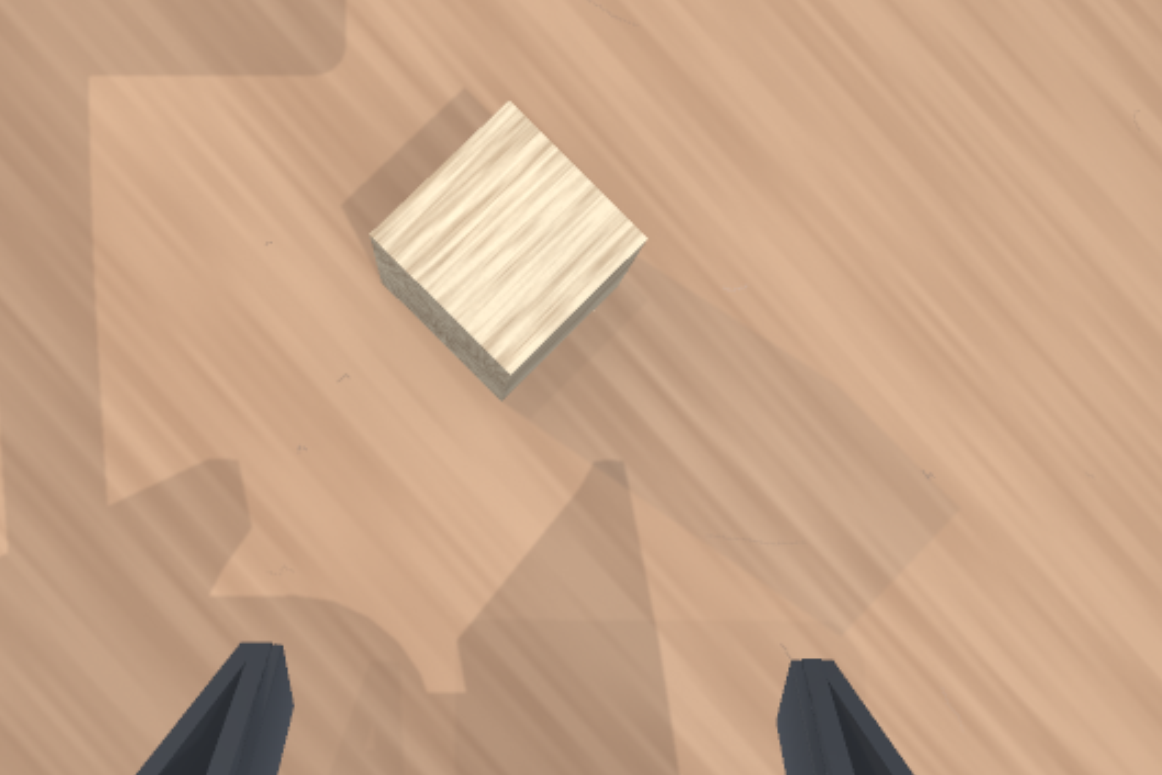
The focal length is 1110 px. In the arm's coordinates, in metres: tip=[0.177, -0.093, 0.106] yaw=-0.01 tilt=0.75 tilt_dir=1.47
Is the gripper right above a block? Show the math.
Block: pixel (504, 249)
Spot straight below the gripper: (507, 639)
Offset right in the image: about -0.005 m
Offset up in the image: about 0.070 m
Image right, in the arm's axes = (cos(yaw), sin(yaw)) = (cos(-0.01), sin(-0.01)) = (1.000, -0.010)
Image up, in the arm's axes = (-sin(yaw), cos(yaw)) = (0.010, 1.000)
Move = offset right * image right + offset up * image up = -0.005 * (1.000, -0.010) + 0.070 * (0.010, 1.000) = (-0.004, 0.070) m
Target = tip + move = (0.177, -0.093) + (-0.004, 0.070) = (0.173, -0.023) m
Length of the move = sqrt((-0.004)^2 + 0.070^2) = 0.070 m
Lined up (within 0.02 m)? 0.070 >= 0.02, so no
